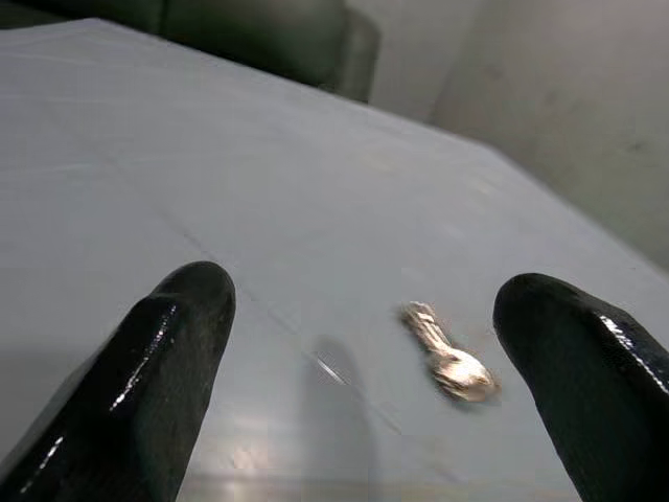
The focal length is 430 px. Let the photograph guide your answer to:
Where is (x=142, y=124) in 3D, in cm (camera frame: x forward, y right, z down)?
(32.2, -15.2, -9.4)

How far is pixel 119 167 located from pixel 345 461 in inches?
8.20

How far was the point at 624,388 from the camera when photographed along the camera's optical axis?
0.062 meters

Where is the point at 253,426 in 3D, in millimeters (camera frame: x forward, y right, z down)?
(133, -28, 55)

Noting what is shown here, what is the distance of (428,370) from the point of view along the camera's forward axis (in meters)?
0.188

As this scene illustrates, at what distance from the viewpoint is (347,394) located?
0.159 m

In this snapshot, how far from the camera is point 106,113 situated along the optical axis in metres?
0.316

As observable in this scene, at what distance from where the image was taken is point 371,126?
68.6cm

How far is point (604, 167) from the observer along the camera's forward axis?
945 millimetres

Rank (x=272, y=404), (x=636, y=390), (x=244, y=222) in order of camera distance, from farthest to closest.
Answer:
(x=244, y=222) > (x=272, y=404) > (x=636, y=390)

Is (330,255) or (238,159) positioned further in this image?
(238,159)

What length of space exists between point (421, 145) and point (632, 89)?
57.5 centimetres

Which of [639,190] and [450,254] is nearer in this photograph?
[450,254]

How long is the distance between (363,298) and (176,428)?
15.5 cm

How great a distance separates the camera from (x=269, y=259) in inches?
8.61

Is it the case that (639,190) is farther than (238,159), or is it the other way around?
(639,190)

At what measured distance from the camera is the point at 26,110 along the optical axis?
0.889ft

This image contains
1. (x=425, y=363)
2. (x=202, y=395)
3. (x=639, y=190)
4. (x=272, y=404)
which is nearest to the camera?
(x=202, y=395)

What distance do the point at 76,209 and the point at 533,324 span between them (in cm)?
20.0

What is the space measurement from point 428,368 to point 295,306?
0.214 ft

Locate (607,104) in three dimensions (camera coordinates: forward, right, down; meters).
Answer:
(0.965, 0.601, -0.328)

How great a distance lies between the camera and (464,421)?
16.8cm
